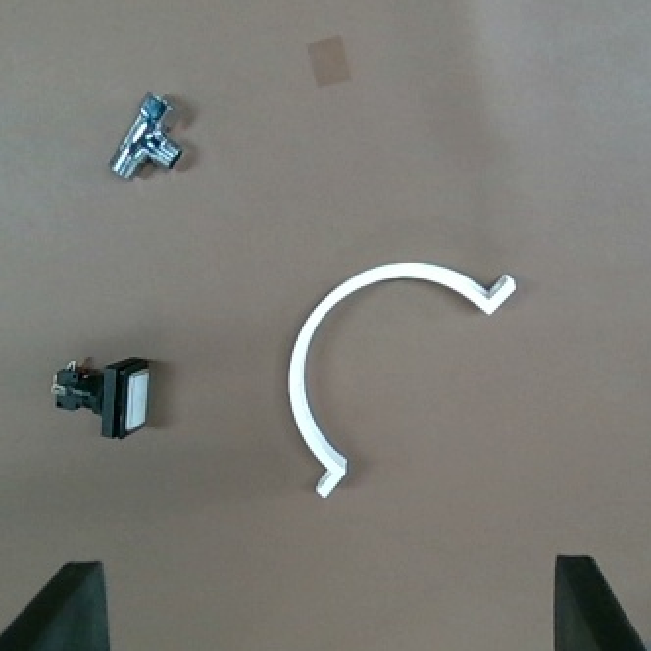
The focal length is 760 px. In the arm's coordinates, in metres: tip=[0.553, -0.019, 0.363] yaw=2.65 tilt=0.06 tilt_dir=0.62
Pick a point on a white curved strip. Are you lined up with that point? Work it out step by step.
White curved strip: at (487, 299)
Where the gripper would land: (383, 299)
Gap right in the picture ≈ 0.071 m
Gap up in the picture ≈ 0.002 m
Picture right, in the arm's axes = (cos(yaw), sin(yaw)) = (cos(2.65), sin(2.65)) = (-0.882, 0.472)
Picture up, in the arm's axes = (-sin(yaw), cos(yaw)) = (-0.472, -0.882)
Move = gap right · picture right + gap up · picture up = 0.071 · (-0.882, 0.472) + 0.002 · (-0.472, -0.882) = (-0.064, 0.032) m
New position = tip + move = (0.553, -0.019) + (-0.064, 0.032) = (0.489, 0.013) m
Distance to move = √((-0.064)² + 0.032²) = 0.072 m
Lined up (within 0.02 m)? 0.072 ≥ 0.02, so no
